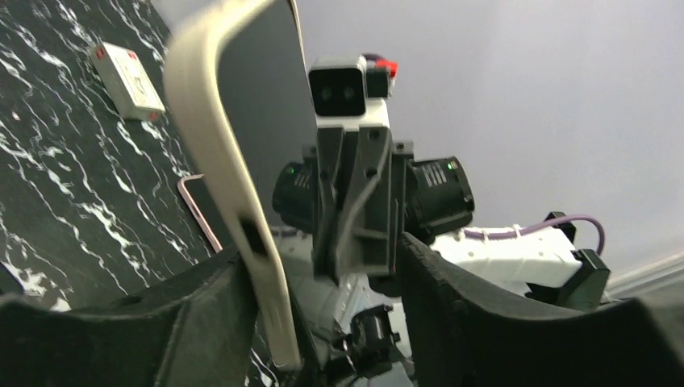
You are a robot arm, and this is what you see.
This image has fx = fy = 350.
Going by depth from the camera, is the spot at (103, 272) the nearer one relative to the spot at (125, 311)?
nope
Has the spot at (444, 183) got more than 40 centimetres of space between it and the camera?
nope
Determine whether the spot at (59, 155) is located at a distance greater than 50 centimetres from the camera.
nope
Is the spot at (584, 114) farther from the camera than the spot at (33, 17), or is it the other way around?
the spot at (584, 114)
Distance of the spot at (397, 168) from the lens in cm? Spell it out.
twenty-six centimetres
In three-dimensional space, how far apart are the spot at (125, 311) and the spot at (397, 168) in cm? Spell it out.
twenty-one centimetres
